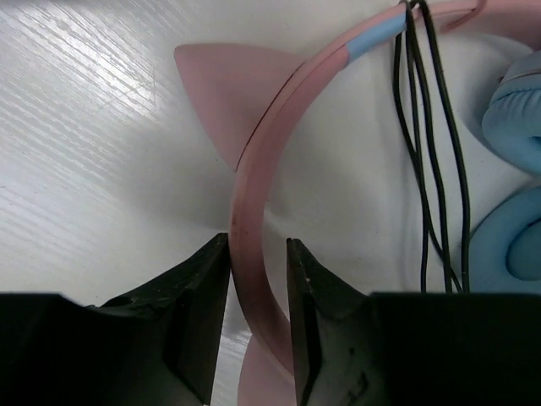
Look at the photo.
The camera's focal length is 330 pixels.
Guess how far the white table at [92, 127] is from the lens. Use a full sentence. The white table at [92, 127] lies at roughly 5.2 inches from the camera.
How much distance separates the camera from the light-blue ear cups at [517, 127]? Use a full sentence. The distance from the camera to the light-blue ear cups at [517, 127] is 5.8 inches.
I'm checking: the point at [211, 147] further than 3 inches from the camera? (yes/no) Yes
From the camera, how far is the point at [82, 101]? Use a full sentence. Relative to the camera, the point at [82, 101] sits at a depth of 5.1 inches.
How far away does the point at [193, 78] sit from the point where this was shot? Use a full sentence. Measured from the camera, the point at [193, 78] is 5.2 inches away.
What's the camera depth reading for the point at [393, 241]? Use a full sentence. In camera coordinates, the point at [393, 241] has a depth of 7.3 inches.
The point at [101, 293] and the point at [297, 343]: which of them is farther from the lens? Use a full sentence. Out of the point at [101, 293] and the point at [297, 343], the one further from the camera is the point at [101, 293].
